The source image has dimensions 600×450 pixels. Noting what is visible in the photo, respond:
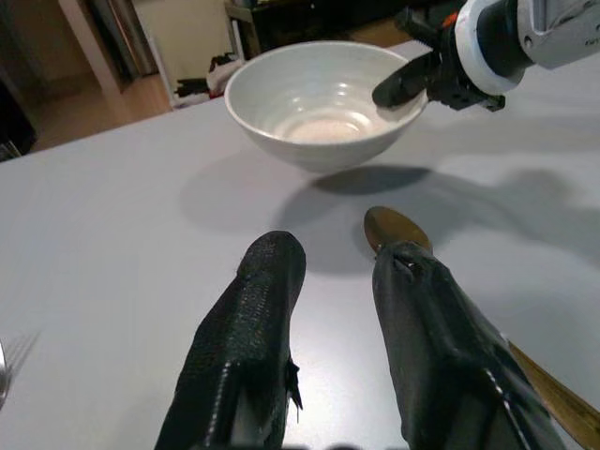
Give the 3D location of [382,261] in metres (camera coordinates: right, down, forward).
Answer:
(0.018, 0.008, 0.088)

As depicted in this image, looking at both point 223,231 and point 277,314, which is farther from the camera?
point 223,231

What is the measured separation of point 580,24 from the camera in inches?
7.68

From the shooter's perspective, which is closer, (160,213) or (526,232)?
(526,232)

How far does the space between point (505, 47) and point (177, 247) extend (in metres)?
0.28

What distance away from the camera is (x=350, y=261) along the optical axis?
0.27 meters

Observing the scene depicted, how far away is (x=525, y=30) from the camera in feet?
0.71

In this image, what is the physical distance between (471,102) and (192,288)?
24.7 centimetres

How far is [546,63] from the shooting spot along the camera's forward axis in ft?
0.74

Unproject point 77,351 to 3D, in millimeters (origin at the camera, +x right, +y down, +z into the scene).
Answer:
(-155, 85, 256)

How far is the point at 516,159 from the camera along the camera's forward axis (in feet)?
1.11

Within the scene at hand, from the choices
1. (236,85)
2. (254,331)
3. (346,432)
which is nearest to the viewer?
(254,331)

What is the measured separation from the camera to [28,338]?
0.894ft

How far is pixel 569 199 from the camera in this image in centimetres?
28.8

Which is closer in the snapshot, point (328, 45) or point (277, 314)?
point (277, 314)

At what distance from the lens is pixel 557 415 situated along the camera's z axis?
0.17m

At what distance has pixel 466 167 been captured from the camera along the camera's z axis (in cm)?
34.1

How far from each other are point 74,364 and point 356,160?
0.24 m

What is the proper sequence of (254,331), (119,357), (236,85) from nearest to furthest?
(254,331) < (119,357) < (236,85)

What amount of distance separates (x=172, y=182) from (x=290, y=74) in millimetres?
171

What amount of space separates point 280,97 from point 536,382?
0.30m

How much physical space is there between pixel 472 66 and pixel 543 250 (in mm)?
132

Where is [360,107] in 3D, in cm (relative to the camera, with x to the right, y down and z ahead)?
(5.2, -11.3, 36.1)
